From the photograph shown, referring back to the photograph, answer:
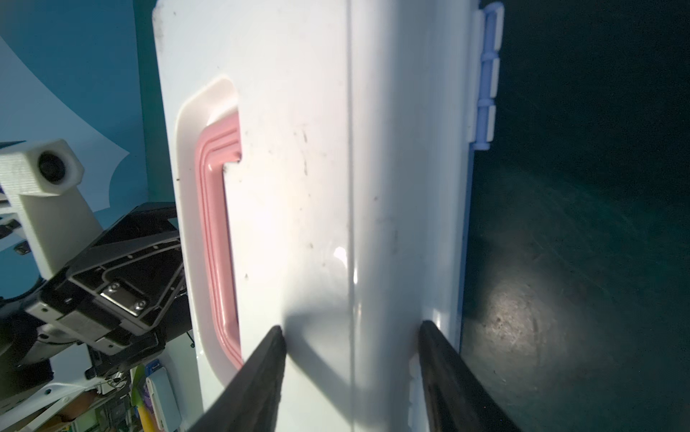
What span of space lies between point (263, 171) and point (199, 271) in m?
0.088

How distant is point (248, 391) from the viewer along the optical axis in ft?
0.208

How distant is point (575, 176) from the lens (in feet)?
0.418

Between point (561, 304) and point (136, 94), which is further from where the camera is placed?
point (136, 94)

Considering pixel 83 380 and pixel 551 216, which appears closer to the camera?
pixel 551 216

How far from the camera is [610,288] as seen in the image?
0.126 m

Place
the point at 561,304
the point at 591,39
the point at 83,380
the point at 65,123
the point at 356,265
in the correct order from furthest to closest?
1. the point at 65,123
2. the point at 83,380
3. the point at 561,304
4. the point at 591,39
5. the point at 356,265

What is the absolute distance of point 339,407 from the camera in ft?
0.261

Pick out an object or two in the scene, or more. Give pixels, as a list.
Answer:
- knuckled lavender hinge [485,75]

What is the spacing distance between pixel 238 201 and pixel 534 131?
0.516 feet

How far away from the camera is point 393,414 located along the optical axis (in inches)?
3.05

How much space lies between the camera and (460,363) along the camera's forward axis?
2.83 inches

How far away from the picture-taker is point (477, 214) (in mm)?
158

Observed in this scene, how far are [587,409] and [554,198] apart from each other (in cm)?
11.7

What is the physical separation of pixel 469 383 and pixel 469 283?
0.116m

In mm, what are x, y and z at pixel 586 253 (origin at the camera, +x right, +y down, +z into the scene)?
(130, 25, 130)

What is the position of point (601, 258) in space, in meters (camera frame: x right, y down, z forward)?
(0.134, 0.027, 0.126)

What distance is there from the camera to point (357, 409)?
0.247 feet
